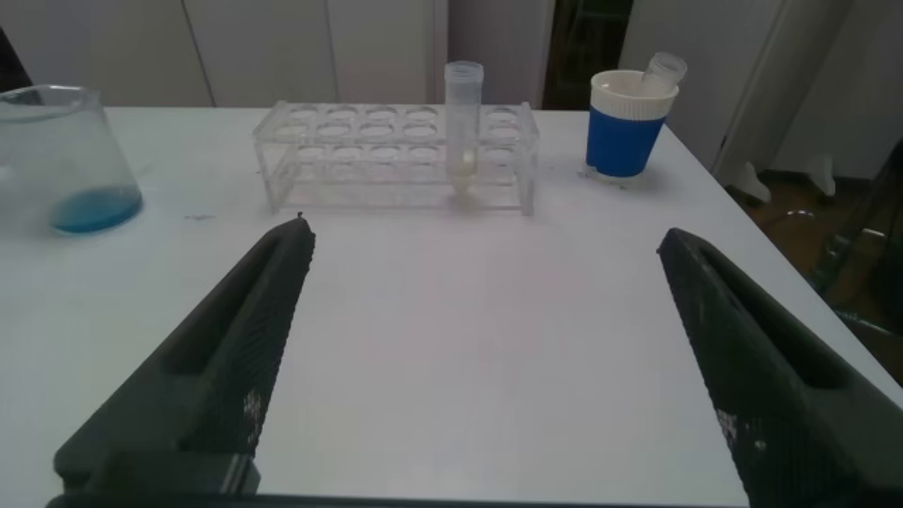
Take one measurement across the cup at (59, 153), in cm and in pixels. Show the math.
True span ≈ 12.3 cm
Edges: (32, 88), (92, 231)
Span in pixels = √((92 - 32)² + (231 - 88)²) = 155 px
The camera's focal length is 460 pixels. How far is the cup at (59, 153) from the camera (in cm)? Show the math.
Distance = focal length · true span / span in pixels = 460 · 12.3 / 155 = 36.5 cm
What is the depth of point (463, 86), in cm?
35.8
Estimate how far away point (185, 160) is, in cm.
49.6
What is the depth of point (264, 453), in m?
0.244
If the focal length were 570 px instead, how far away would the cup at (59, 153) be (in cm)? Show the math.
Distance = focal length · true span / span in pixels = 570 · 12.3 / 155 = 45.2 cm
